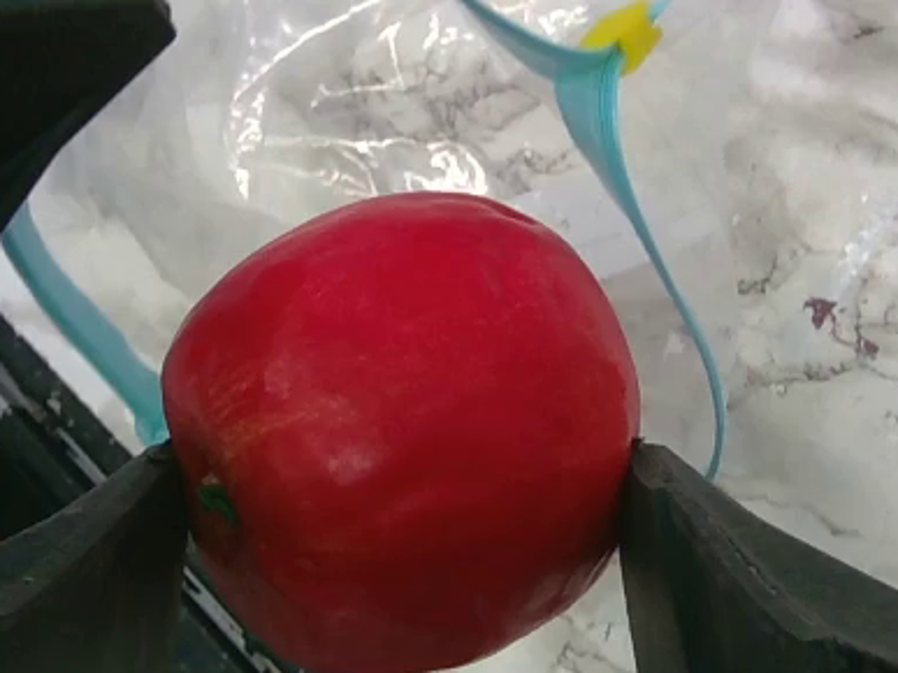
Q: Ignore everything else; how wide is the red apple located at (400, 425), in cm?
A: 6.6 centimetres
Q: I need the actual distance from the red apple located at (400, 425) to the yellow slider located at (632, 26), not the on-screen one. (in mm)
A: 84 millimetres
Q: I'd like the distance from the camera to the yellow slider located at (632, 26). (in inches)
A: 6.1 inches
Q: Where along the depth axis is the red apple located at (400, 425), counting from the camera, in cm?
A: 11.5 centimetres
